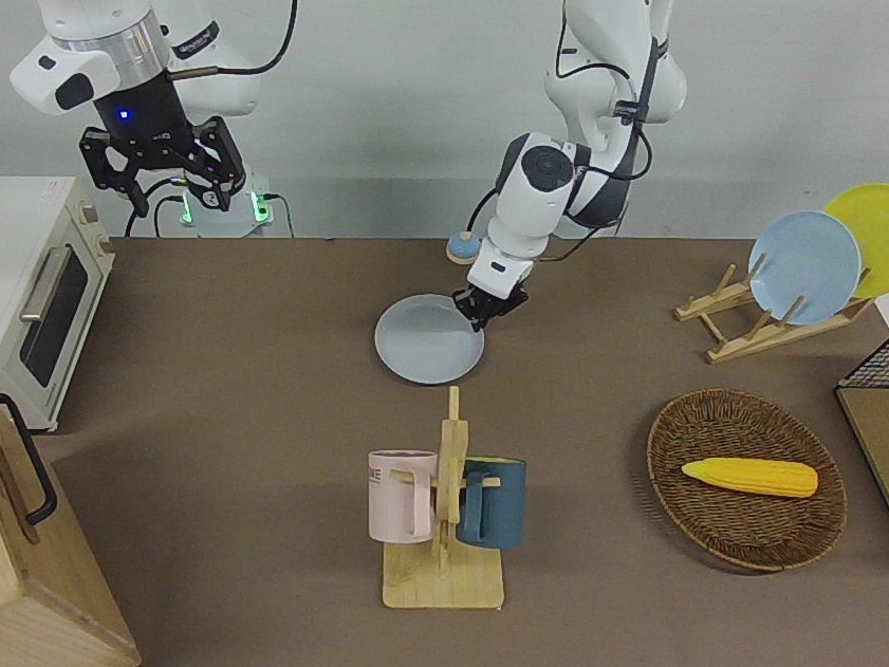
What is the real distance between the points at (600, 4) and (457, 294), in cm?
44.1
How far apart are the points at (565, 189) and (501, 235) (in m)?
0.109
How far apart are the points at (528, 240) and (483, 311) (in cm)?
18.7
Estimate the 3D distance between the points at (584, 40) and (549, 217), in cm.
24.9
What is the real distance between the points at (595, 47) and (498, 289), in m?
0.345
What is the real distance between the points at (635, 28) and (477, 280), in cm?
38.2
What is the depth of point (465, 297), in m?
1.024
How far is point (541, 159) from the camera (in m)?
0.827
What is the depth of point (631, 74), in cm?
85.9
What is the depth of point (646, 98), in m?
0.870
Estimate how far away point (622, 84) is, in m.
0.873
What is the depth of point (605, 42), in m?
0.850
